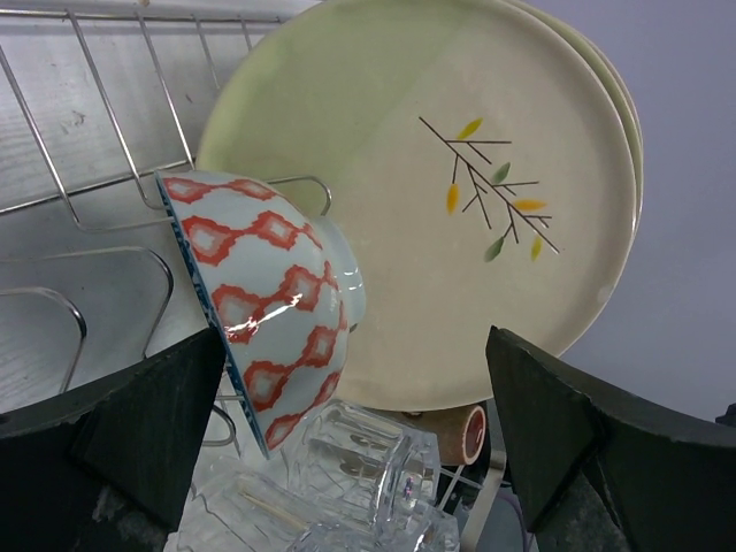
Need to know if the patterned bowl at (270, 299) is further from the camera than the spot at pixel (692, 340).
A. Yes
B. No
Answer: B
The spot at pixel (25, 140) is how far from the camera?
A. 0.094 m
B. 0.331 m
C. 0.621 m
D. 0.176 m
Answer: D
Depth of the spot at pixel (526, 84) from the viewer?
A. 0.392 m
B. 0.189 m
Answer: B
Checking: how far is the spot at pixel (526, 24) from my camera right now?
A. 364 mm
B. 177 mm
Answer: B
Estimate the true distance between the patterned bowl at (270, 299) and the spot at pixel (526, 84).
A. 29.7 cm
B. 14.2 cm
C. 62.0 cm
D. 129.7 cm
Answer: B
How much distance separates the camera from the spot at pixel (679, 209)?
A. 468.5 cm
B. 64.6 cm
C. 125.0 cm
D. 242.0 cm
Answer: B
